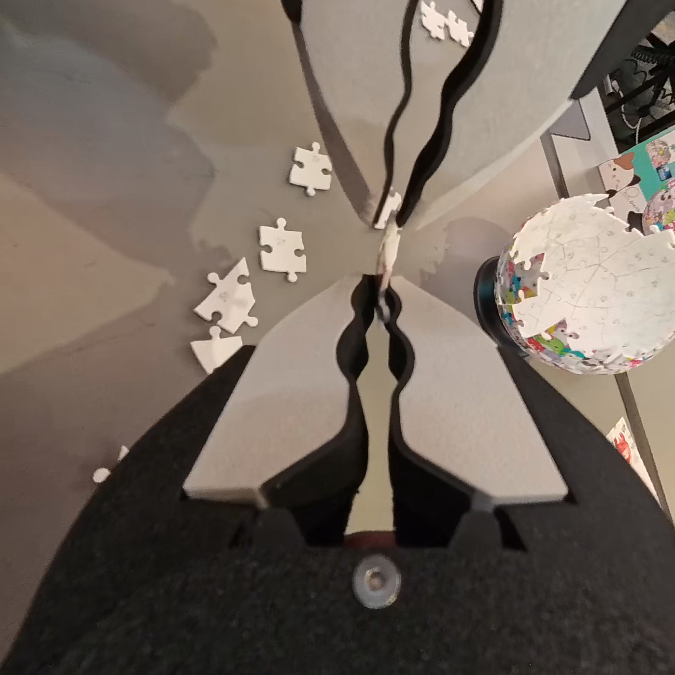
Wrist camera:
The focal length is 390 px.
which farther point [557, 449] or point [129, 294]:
Point [129, 294]
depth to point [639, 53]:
1.969 m
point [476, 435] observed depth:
0.072 m
